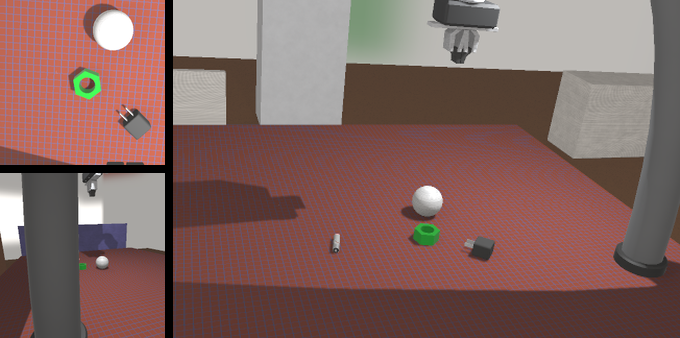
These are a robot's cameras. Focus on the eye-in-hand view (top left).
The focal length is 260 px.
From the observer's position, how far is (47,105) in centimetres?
42.8

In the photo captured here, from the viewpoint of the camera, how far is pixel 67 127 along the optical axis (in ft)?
1.431

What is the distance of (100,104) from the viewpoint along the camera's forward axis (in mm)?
421

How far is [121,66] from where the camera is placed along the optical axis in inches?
15.83

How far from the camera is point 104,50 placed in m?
0.397

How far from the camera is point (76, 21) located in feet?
1.274
